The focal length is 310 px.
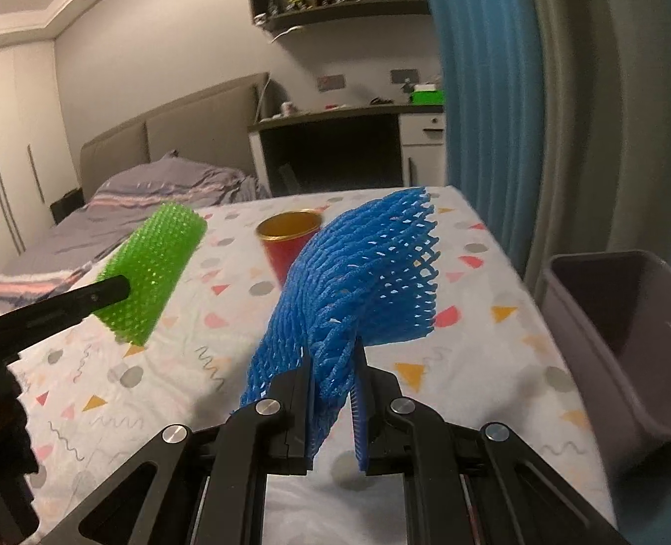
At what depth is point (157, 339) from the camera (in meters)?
0.30

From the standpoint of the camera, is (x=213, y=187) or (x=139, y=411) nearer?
(x=139, y=411)

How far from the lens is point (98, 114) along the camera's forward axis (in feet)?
5.71

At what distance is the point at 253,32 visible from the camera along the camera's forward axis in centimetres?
144.6

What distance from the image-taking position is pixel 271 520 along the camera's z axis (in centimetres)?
13.7

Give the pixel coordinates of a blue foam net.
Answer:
(360, 278)

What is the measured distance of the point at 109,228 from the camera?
1.22 m

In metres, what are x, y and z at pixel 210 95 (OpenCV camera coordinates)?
(-0.781, -1.108, 1.572)

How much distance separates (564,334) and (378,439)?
0.801 feet

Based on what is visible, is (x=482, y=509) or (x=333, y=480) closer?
(x=482, y=509)

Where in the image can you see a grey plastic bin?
(632, 342)

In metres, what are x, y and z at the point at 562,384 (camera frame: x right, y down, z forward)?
(0.180, 0.088, 0.181)

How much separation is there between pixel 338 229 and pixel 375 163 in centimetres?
145.0

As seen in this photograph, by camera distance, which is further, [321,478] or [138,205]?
[138,205]

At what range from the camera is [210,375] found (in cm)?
25.0

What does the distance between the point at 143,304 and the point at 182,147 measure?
6.059ft

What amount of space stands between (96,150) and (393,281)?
2683 mm

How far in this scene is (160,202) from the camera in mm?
1387

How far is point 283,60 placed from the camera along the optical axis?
1555 mm
